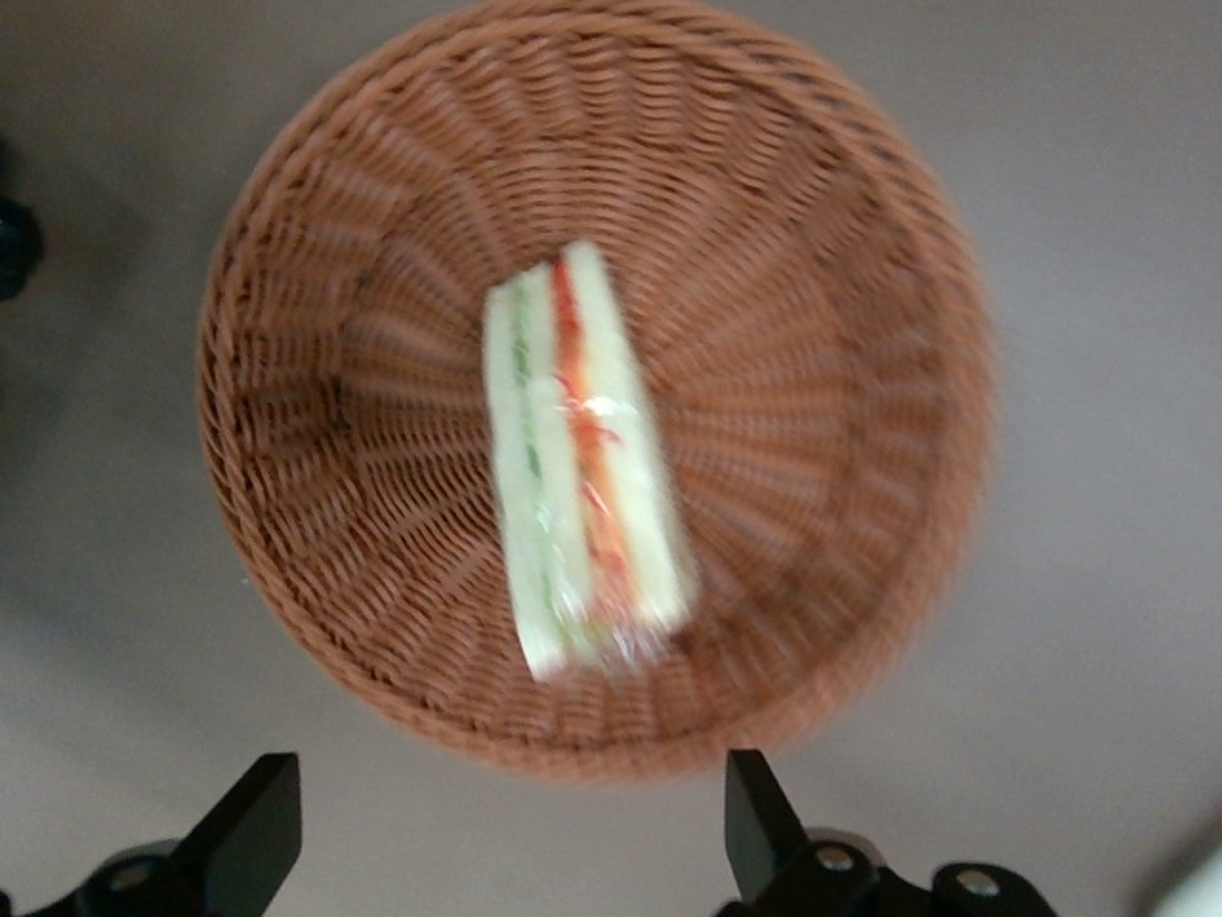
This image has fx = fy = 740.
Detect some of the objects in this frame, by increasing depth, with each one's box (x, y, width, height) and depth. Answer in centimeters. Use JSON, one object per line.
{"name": "wrapped sandwich", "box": [485, 243, 210, 437], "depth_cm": 21.5}
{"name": "brown wicker basket", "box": [199, 0, 794, 779], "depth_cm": 29.2}

